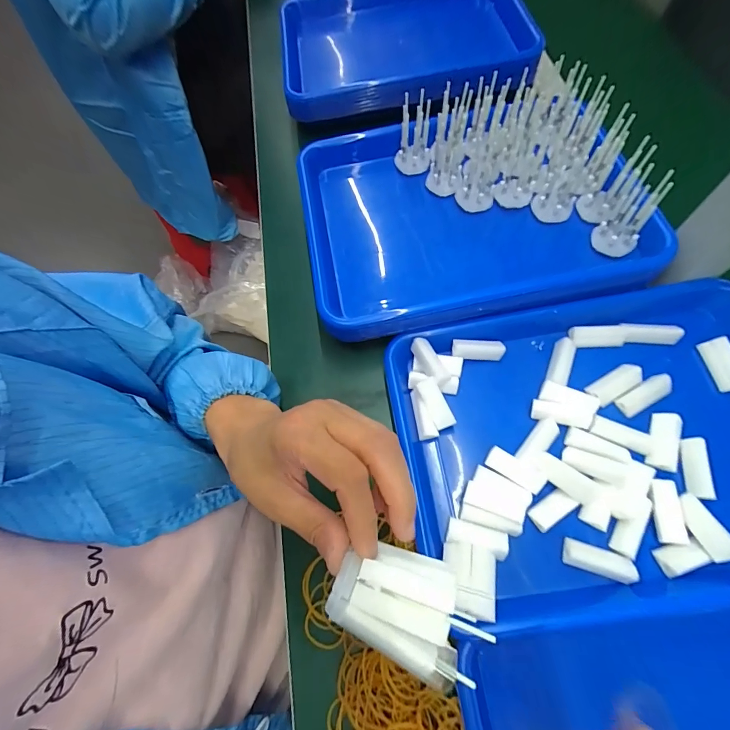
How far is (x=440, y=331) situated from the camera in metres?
0.356

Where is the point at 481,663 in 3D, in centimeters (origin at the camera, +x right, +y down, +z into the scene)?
(9.1, 23.2, 28.9)

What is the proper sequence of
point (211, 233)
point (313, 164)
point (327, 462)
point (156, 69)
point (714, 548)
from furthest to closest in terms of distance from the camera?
1. point (211, 233)
2. point (156, 69)
3. point (313, 164)
4. point (714, 548)
5. point (327, 462)

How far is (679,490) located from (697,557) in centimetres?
4.7

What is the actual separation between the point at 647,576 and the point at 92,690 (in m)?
0.364

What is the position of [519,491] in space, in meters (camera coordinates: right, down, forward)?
(0.124, 0.102, 0.300)

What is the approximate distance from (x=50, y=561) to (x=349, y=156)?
44.9 centimetres

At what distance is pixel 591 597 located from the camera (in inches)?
10.58

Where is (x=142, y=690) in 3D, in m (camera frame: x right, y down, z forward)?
(-0.124, 0.181, 0.205)

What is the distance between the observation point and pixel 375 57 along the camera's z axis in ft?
2.067

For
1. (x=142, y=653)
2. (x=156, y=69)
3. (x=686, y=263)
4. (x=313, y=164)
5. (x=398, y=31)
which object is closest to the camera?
(x=142, y=653)

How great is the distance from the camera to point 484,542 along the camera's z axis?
0.942 feet

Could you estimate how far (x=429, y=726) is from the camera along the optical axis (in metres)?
0.253

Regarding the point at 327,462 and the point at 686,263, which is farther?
the point at 686,263

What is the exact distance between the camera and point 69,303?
0.799 ft

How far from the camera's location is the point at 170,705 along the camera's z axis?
214 millimetres

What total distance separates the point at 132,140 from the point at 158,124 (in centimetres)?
12.6

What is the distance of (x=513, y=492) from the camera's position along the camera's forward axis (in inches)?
11.83

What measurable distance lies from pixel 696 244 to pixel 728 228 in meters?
0.027

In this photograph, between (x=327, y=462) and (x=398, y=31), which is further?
(x=398, y=31)

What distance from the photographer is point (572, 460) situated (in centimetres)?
30.7

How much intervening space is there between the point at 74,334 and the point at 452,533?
303 mm

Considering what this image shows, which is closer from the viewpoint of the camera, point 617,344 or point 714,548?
point 714,548
